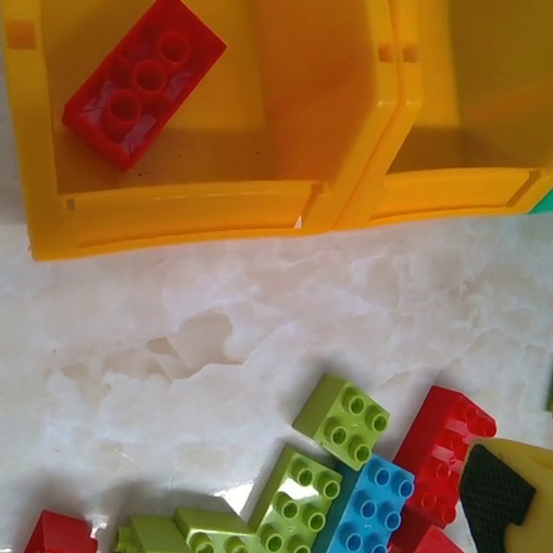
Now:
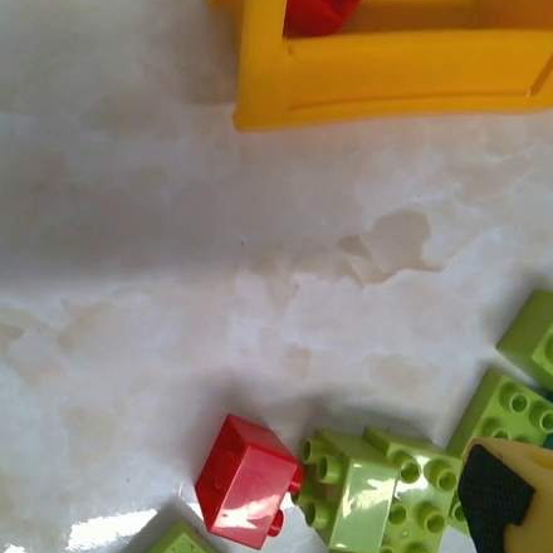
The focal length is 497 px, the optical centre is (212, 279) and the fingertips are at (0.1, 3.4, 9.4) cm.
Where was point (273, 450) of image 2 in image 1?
[70, 552]
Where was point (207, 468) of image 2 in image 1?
out of view
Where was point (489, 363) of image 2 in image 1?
[286, 441]
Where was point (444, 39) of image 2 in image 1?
[214, 190]
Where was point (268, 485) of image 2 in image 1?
out of view
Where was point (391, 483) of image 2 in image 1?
out of view
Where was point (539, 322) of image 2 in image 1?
[322, 406]
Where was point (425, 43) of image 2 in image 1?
[197, 194]
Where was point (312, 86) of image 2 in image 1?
[98, 227]
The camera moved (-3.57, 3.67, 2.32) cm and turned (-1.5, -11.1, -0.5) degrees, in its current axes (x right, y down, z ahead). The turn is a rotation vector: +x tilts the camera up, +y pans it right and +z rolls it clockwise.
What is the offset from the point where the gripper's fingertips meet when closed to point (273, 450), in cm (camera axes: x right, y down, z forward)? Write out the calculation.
Same point in image 1: (70, 552)
Lens distortion: small
With the camera's turn undone = (70, 552) rotated by (1.5, 11.1, 0.5) degrees = (169, 525)
Disparity in x = 169 - 273 = -104 px
Pixels from centre = 169 - 212 = -43 px
Depth = (focal length · move right - pixels from centre · move ahead) / disparity = (497 · (-3.57) - (-43) · 2.32) / (-104) = (-1774.29 - (-99.76)) / (-104) = -1674.53 / (-104) = 16.1 cm
Right of the camera = (x - centre x) · depth / focal length = (273 - 212) · 16.1 / 497 = 2.0 cm
Down from the camera = (y - centre y) · depth / focal length = (450 - 279) · 16.1 / 497 = 5.5 cm
Offset = (right, down, depth) - fingertips = (2.0, 5.5, 16.1) - (0.1, 3.4, 9.4) = (1.9, 2.1, 6.7) cm
Between the fingers? no
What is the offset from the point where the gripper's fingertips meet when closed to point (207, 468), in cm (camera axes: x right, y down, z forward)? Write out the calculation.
Same point in image 1: out of view, so can't triangulate
Estimated depth ≈ 18.3 cm
Right of the camera = (x - centre x) · depth / focal length = (207 - 212) · 18.3 / 497 = -0.2 cm
Down from the camera = (y - centre y) · depth / focal length = (468 - 279) · 18.3 / 497 = 7.0 cm
Offset = (right, down, depth) - fingertips = (-0.2, 7.0, 18.3) - (0.1, 3.4, 9.4) = (-0.3, 3.6, 8.9) cm
Between the fingers? no
